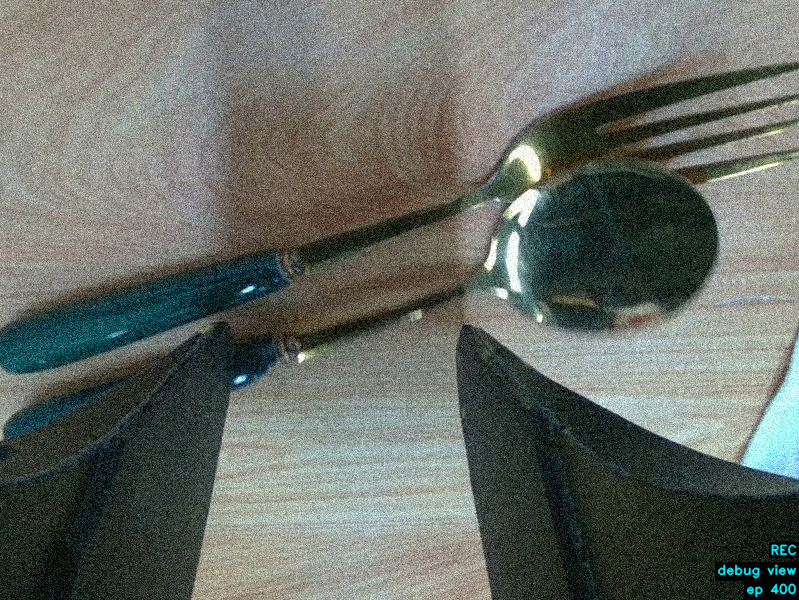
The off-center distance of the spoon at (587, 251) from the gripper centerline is 5cm to the right.
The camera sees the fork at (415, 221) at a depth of 15cm.
